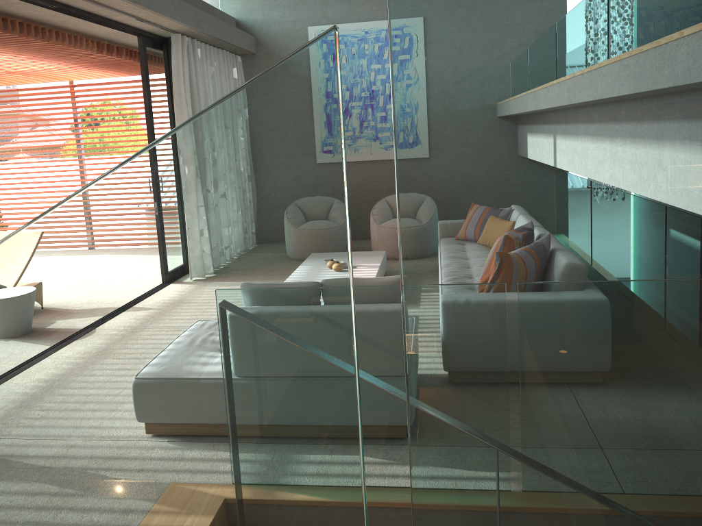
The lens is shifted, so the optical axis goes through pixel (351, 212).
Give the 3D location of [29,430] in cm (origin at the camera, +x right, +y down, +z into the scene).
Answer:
(-33, 22, 62)

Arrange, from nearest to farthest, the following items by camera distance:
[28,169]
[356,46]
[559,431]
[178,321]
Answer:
[559,431], [178,321], [356,46], [28,169]

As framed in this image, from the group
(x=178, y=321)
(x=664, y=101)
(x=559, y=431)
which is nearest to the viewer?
(x=664, y=101)

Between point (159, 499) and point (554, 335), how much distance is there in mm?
420

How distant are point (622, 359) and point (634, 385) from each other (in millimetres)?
26

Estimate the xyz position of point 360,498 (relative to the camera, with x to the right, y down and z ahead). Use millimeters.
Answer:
(9, 274, 578)

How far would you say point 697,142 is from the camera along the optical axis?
1.62 ft

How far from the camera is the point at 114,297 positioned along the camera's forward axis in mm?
585

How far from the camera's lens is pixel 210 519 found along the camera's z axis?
60 centimetres

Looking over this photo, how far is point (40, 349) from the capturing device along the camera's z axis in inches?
23.7

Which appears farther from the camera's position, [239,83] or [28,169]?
[28,169]

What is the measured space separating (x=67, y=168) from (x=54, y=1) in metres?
15.0

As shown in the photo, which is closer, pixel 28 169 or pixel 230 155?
pixel 230 155

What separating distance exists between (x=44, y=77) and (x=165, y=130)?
10.00ft

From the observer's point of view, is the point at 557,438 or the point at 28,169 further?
the point at 28,169

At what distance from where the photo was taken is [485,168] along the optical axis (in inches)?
20.5

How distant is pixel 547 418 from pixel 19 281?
0.52m

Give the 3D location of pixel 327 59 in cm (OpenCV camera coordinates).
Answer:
(-2, -13, 53)

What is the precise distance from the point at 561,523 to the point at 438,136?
0.37m

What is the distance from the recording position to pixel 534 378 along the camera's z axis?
539mm

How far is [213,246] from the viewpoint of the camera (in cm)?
56

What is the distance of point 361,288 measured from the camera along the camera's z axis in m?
2.75

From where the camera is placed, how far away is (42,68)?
8.08 meters
